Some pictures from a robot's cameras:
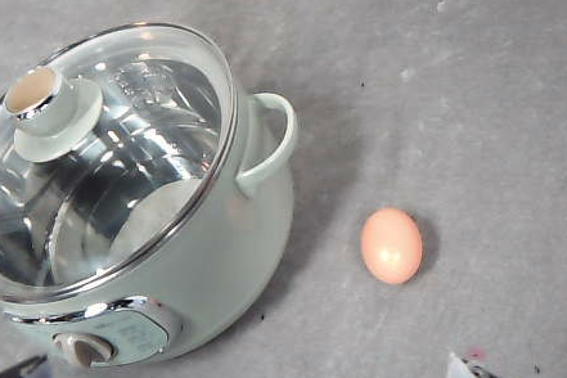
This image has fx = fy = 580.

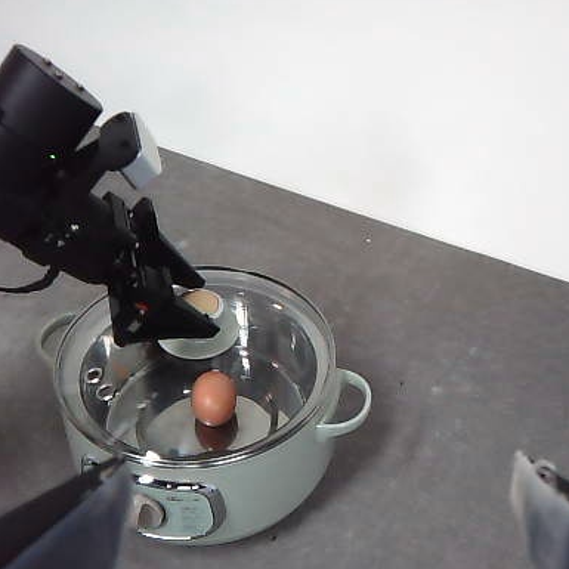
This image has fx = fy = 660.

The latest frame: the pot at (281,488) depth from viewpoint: 55.8 centimeters
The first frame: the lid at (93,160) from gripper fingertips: 40.9 centimeters
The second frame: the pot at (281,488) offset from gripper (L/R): 4.6 centimeters left
